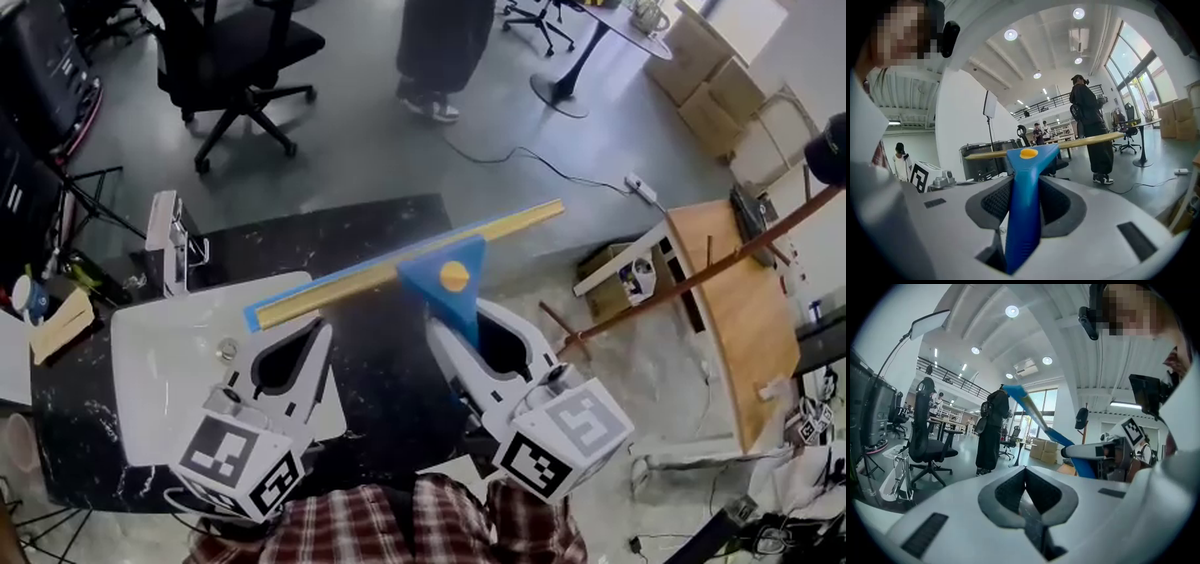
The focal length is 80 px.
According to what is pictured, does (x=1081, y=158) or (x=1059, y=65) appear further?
(x=1059, y=65)

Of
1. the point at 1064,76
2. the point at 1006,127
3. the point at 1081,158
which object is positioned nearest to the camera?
the point at 1081,158

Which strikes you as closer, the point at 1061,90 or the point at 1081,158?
the point at 1081,158

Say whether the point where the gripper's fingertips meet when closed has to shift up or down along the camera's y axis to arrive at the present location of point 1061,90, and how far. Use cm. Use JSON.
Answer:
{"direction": "up", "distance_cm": 398.9}

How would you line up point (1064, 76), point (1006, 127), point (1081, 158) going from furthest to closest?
point (1064, 76), point (1006, 127), point (1081, 158)

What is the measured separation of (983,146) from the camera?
144.6cm

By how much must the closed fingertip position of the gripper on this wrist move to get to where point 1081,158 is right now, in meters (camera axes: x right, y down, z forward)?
(1.784, 0.576, 2.217)

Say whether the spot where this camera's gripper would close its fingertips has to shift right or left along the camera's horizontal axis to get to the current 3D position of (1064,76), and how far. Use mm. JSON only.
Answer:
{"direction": "right", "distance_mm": 2909}

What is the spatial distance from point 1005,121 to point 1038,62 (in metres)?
4.643

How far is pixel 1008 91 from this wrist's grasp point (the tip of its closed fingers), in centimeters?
743.0

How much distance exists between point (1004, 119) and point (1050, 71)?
5.078m

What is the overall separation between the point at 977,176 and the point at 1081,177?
1.897m

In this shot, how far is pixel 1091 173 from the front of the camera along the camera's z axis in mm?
1309

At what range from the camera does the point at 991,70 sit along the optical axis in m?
4.488

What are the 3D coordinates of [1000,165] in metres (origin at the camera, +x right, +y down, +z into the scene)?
(-0.628, 0.676, 1.941)

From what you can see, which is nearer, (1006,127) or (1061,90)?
(1006,127)

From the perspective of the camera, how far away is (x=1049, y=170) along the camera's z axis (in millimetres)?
1108

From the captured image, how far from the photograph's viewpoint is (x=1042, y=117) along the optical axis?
599.5cm

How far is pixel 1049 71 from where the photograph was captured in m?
4.930

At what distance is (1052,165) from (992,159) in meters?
1.180

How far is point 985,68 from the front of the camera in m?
3.947

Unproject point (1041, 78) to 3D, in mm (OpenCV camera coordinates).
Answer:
(1208, -4581, 5553)

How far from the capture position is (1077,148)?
3.590 metres

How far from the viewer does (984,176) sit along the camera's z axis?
1.305 meters

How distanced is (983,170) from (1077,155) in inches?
116.71

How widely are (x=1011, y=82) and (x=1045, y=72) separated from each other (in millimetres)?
2725

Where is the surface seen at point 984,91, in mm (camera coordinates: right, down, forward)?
(-1610, -1816, 2738)
